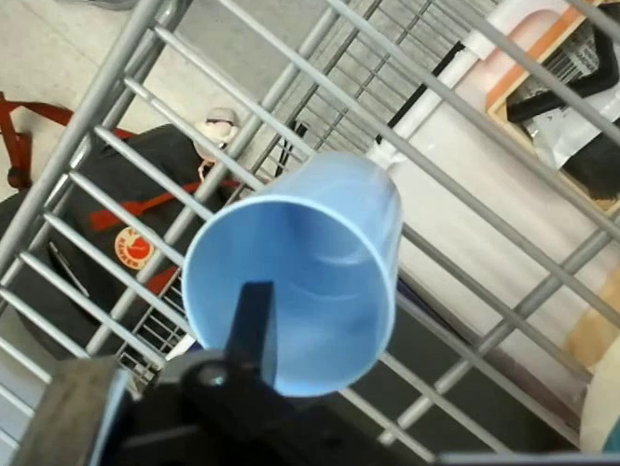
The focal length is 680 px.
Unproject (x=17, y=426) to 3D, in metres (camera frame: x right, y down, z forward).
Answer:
(-0.414, 0.274, 0.989)

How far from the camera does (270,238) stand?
19.2cm

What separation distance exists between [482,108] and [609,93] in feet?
0.34

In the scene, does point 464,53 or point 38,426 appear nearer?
point 38,426

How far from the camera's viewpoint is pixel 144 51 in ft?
0.74

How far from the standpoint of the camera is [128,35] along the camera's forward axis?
0.21 meters

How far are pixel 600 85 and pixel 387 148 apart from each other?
0.19 meters

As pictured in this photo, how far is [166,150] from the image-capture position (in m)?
0.94

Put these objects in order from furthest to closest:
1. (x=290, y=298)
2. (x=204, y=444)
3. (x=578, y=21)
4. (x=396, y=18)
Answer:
(x=396, y=18) → (x=578, y=21) → (x=290, y=298) → (x=204, y=444)

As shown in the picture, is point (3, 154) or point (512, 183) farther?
point (3, 154)

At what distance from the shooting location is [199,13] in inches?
37.24

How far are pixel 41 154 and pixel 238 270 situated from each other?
98.3cm

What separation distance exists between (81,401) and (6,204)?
0.98m

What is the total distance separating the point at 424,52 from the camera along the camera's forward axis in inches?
32.71

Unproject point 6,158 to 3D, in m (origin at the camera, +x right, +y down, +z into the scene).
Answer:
(-0.474, -0.117, 1.091)

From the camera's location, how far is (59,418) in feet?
0.33

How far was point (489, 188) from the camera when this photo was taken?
0.59 meters
